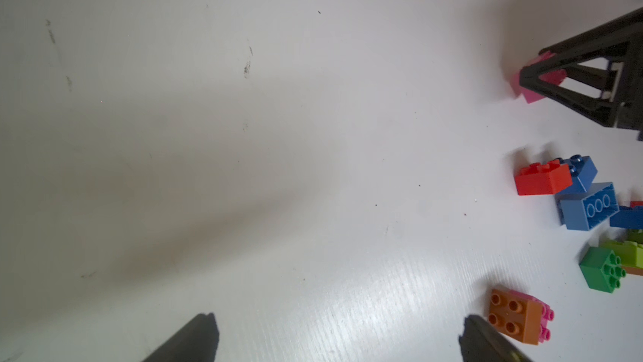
With 12 o'clock as straight ahead, which is closer to the direction of the small red lego brick at (540, 179) for a viewer in front of the camera looking back at it: 3 o'clock or 9 o'clock?

9 o'clock.

In a coordinate system for this image where y increases upward, would the orange square lego brick at (515, 313) get a higher y value than the small red lego brick at (540, 179)?

No.

